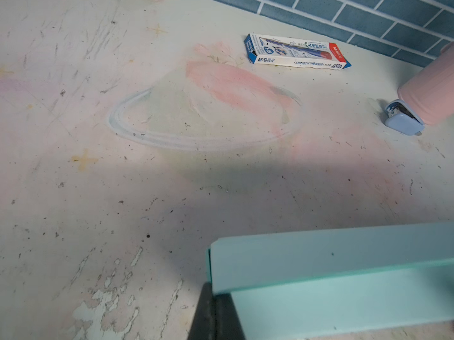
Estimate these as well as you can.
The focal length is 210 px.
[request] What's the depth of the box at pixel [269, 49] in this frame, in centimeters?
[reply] Somewhere near 34.8 centimeters.
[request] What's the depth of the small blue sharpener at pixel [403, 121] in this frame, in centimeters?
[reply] It's 35.2 centimeters away.
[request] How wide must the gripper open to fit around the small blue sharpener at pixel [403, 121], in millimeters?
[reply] 43 millimeters wide.
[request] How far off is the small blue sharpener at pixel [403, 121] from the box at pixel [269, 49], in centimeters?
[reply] The distance is about 24.6 centimeters.
